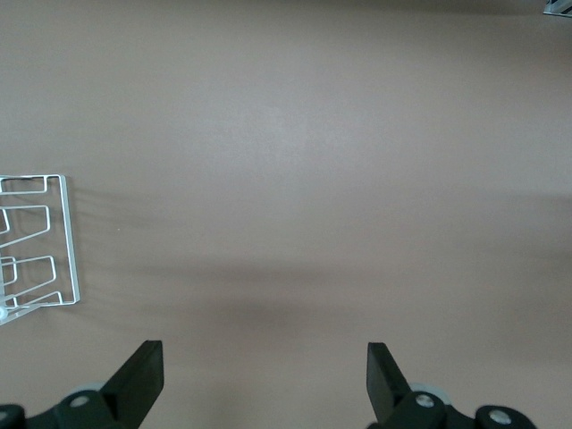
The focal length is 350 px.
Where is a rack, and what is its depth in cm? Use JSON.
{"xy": [39, 246], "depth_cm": 60.4}
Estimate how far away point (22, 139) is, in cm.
58.7
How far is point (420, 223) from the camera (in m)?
0.618
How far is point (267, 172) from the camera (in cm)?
60.3
